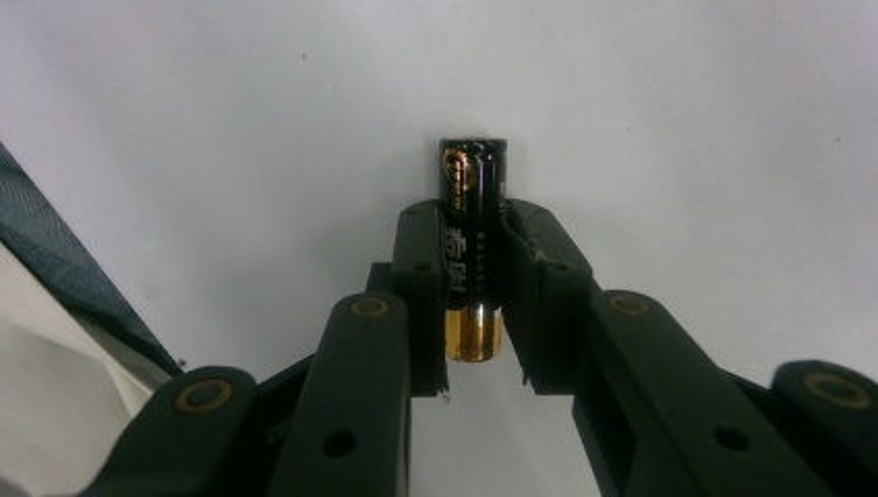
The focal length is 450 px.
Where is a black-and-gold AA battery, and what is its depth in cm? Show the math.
Pixel: (473, 158)
Opposite edges: (472, 139), (472, 361)
Apparent span = 361 - 139 = 222 px
Actual span ≈ 4.4 cm
Depth = focal length × actual span / apparent span = 450 × 4.4 / 222 = 8.9 cm
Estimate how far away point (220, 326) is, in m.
0.11
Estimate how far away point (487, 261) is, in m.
0.09
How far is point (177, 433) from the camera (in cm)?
5.3
